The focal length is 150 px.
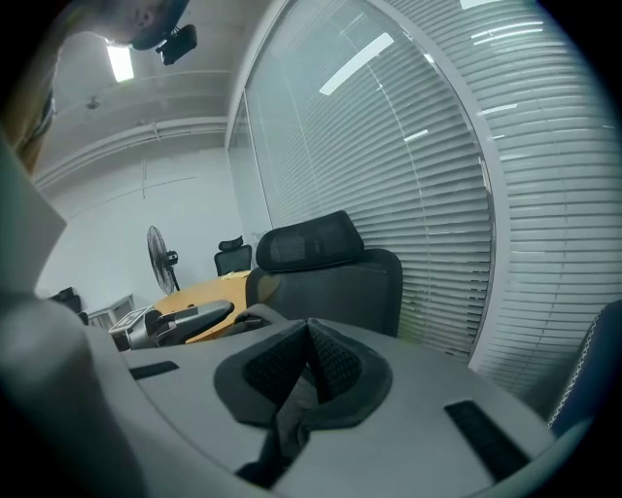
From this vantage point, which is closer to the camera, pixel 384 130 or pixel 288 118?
pixel 384 130

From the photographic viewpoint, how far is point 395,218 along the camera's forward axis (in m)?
0.368

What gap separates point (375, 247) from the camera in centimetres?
44.3

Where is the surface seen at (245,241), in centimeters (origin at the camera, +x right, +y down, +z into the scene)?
(-89.8, -5.2, 191.1)

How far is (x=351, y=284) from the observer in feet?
1.263

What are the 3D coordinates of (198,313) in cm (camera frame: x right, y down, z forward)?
(-15.5, 9.5, 16.3)

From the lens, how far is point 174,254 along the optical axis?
1277 mm

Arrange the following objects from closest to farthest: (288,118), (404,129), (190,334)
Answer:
(190,334) < (404,129) < (288,118)

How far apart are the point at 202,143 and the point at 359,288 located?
2800 mm

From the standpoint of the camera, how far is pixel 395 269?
1.145 feet

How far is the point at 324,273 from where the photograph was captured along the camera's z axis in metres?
0.431

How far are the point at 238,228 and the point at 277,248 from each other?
172.6cm

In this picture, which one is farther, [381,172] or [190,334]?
[381,172]

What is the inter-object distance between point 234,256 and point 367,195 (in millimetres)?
1647

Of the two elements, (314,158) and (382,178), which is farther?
(314,158)

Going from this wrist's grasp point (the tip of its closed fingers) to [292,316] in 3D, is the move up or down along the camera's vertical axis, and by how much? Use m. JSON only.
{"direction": "down", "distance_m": 0.162}

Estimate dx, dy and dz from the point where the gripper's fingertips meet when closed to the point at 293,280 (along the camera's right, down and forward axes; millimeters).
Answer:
(-48, 60, 357)

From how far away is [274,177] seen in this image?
32.84 inches

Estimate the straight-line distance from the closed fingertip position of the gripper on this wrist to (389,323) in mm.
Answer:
314

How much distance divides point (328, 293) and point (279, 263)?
19.5cm

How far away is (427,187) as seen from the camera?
0.915 feet

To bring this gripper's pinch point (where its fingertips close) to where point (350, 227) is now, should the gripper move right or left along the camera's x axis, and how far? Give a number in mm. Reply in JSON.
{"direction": "right", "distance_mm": 112}

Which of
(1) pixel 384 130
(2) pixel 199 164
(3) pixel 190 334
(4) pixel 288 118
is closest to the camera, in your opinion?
(3) pixel 190 334

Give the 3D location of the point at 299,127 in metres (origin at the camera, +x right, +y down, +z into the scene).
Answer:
(-0.049, -0.524, 0.550)

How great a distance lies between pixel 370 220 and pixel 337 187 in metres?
0.170

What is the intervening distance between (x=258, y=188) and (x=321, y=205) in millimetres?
721

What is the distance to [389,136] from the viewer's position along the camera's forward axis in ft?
1.004
